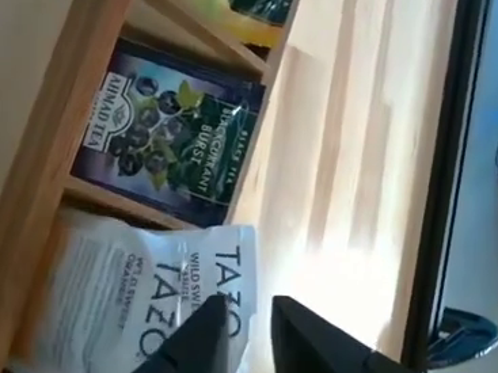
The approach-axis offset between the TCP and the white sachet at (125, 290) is 3.8 cm.
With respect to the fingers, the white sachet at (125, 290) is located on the left.
